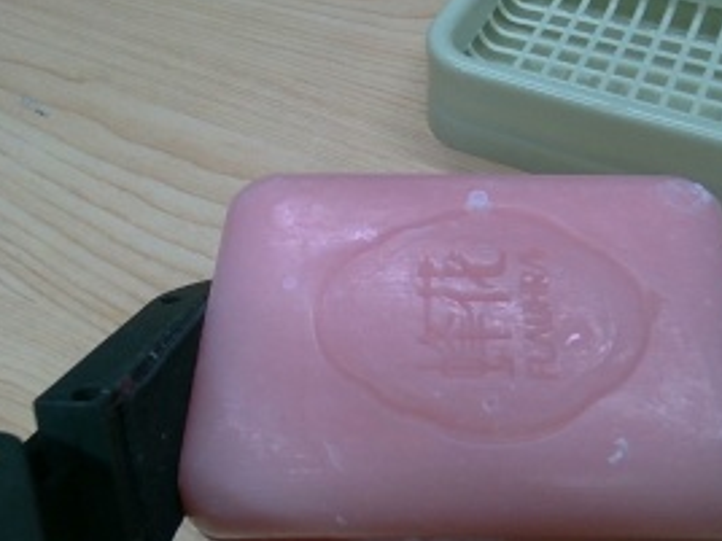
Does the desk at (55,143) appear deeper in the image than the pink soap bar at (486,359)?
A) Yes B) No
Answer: A
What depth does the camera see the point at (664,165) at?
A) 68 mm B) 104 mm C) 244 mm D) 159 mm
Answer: D
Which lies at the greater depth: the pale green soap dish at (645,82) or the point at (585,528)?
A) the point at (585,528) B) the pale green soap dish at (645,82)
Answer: B
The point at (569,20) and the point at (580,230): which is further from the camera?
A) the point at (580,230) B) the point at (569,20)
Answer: B
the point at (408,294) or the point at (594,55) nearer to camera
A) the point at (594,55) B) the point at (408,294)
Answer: B
